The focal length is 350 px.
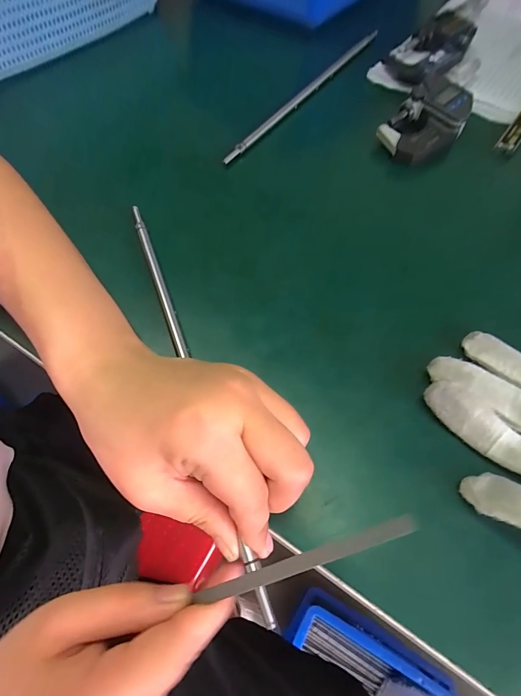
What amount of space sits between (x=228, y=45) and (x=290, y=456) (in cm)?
56.3

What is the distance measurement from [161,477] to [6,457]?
23.5 centimetres

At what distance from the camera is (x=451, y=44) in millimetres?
383

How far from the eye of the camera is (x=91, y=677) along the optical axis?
0.12 meters

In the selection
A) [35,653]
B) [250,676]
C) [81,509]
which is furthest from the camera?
[250,676]

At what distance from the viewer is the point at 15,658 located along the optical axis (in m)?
0.13

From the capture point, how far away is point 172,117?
0.57m

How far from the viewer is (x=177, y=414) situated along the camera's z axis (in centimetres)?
13.1

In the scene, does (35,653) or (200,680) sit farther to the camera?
(200,680)

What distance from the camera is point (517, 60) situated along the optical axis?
39.7cm

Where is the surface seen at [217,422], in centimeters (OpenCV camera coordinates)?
(-1.7, 3.0, 13.2)

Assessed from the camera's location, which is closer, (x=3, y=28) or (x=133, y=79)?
(x=3, y=28)

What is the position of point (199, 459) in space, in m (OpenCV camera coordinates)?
(-0.023, 0.044, 0.128)

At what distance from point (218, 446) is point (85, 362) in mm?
78

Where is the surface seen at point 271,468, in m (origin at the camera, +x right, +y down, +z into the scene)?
(0.004, 0.051, 0.137)

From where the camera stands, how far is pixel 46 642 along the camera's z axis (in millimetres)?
129

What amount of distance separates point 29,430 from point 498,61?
1.998 feet

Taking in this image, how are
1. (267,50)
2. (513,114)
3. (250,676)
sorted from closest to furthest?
(250,676) → (513,114) → (267,50)

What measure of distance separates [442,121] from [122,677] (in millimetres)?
420

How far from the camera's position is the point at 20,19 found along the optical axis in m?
0.36

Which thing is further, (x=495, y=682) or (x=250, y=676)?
(x=250, y=676)

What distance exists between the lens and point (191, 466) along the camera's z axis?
5.19 inches
